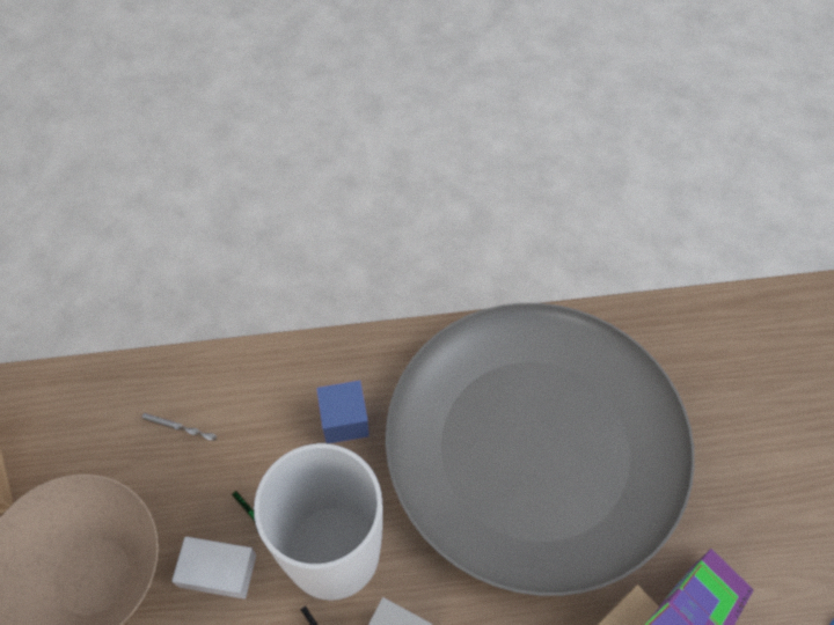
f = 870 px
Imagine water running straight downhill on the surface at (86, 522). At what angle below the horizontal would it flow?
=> 53 deg
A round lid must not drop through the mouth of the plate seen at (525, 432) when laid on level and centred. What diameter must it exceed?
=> 24.9 centimetres
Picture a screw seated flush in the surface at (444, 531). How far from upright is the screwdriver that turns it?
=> 25 deg
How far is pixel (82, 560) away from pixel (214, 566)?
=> 11.1 centimetres
